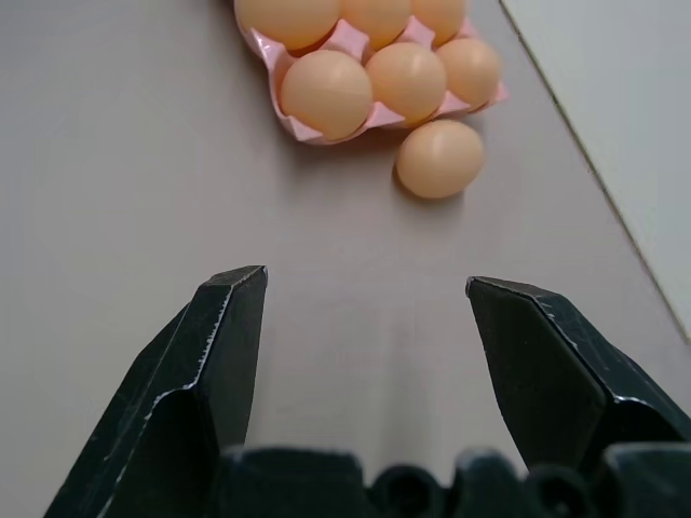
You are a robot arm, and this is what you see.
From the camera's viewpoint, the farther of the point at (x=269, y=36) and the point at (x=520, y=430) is the point at (x=269, y=36).
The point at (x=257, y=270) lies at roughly 4 in from the camera.
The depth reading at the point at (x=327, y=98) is 7 in.
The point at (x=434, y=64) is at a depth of 8 in.
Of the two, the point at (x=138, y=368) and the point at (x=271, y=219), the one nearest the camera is the point at (x=138, y=368).
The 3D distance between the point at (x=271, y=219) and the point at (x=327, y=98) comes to 2 in.
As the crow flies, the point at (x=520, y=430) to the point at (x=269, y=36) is 7 in.
